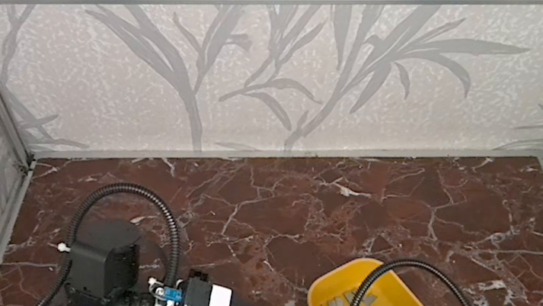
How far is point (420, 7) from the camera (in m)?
1.023
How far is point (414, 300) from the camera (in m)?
0.939
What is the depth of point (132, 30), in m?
1.040
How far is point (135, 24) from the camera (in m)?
1.037
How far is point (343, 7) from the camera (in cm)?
102.0
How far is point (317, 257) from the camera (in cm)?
106.9
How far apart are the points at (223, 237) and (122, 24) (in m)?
0.443
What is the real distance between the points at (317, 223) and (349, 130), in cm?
24.4
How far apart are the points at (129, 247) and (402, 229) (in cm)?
68.0
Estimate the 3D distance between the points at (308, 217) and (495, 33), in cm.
49.8
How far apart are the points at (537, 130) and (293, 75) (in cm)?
56.3
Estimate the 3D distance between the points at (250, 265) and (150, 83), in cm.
42.1
